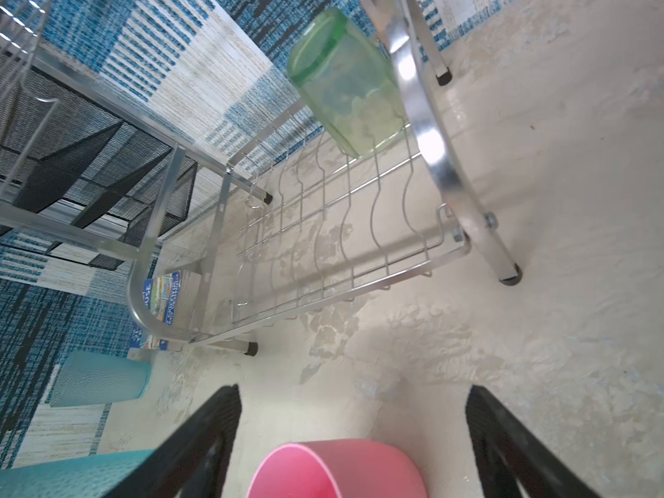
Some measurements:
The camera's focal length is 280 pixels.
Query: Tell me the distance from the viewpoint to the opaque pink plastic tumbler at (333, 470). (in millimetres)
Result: 138 millimetres
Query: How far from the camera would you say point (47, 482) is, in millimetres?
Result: 174 millimetres
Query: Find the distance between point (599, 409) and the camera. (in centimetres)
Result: 14.9 centimetres
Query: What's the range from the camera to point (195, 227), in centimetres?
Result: 67.1 centimetres
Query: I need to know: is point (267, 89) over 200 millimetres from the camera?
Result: Yes
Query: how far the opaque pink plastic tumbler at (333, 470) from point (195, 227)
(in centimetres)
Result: 63.5 centimetres
